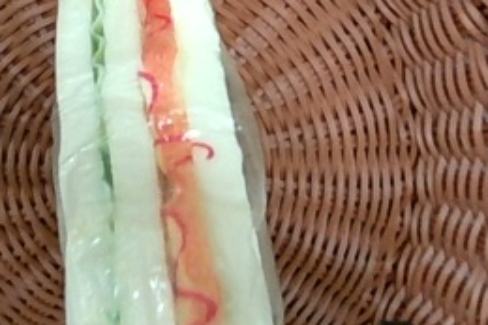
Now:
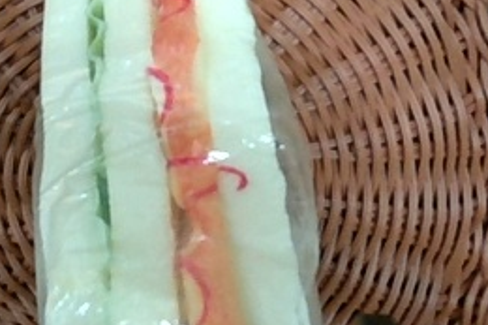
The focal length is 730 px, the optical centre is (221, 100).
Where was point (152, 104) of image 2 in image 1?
[143, 98]
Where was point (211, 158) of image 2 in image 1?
[187, 136]
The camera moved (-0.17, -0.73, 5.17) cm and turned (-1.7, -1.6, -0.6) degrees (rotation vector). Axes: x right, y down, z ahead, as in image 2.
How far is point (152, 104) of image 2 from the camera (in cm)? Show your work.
Match in image 1: (143, 98)
Lens distortion: small
Corrected for the turn = (143, 98) rotated by (1.7, 1.6, 0.6) degrees = (164, 76)
Parallax in y = 76 - 104 = -28 px
Pixels from centre = 76 - 100 = -24 px
Depth = (focal length × move down - pixels from centre × move ahead) / parallax = (730 × (-0.73) - (-24) × 5.17) / (-28) = (-532.9 - (-124.08)) / (-28) = -408.82 / (-28) = 14.6 cm
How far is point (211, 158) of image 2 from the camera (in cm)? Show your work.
Match in image 1: (187, 136)
Lens distortion: small
Corrected for the turn = (187, 136) rotated by (1.7, 1.6, 0.6) degrees = (207, 114)
Parallax in y = 114 - 158 = -44 px
Pixels from centre = 114 - 100 = 14 px
Depth = (focal length × move down - pixels from centre × move ahead) / parallax = (730 × (-0.73) - 14 × 5.17) / (-44) = (-532.9 - 72.38) / (-44) = -605.28 / (-44) = 13.8 cm
